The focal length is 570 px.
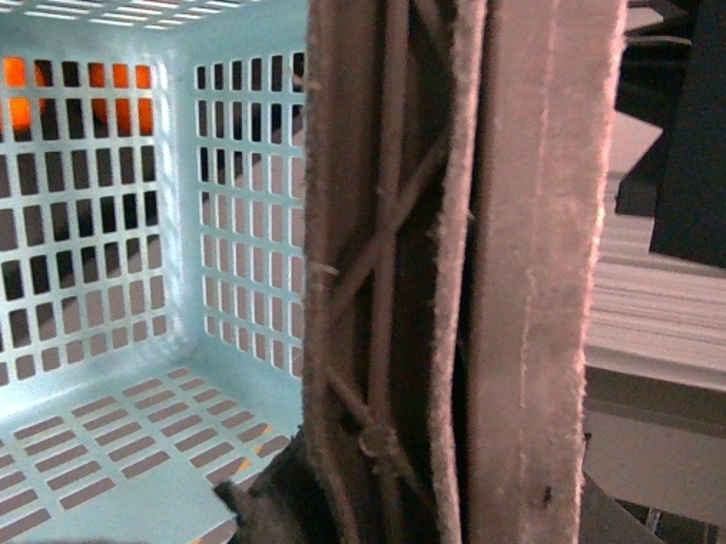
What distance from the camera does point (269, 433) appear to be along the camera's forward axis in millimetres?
326

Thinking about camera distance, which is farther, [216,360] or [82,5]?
[216,360]

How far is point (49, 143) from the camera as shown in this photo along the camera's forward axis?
0.302 m

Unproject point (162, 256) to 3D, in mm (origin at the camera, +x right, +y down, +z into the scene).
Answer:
(-128, -10, 361)

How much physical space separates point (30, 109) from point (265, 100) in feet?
0.401

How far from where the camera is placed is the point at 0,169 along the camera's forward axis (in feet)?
0.967

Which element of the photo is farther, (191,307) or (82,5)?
(191,307)

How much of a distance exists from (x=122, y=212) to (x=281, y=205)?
0.309ft

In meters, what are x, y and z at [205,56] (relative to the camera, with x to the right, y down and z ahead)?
(-0.091, -0.125, 0.325)

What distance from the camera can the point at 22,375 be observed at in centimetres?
31.5

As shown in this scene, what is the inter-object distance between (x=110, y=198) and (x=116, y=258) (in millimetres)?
40

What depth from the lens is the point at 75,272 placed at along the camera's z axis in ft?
1.065

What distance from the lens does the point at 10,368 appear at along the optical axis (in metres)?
0.308

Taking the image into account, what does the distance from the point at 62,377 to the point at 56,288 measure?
0.054 metres

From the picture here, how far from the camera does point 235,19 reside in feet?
0.971

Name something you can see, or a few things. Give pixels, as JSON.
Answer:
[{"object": "handle", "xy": [537, 192]}]

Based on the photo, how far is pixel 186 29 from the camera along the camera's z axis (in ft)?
1.034
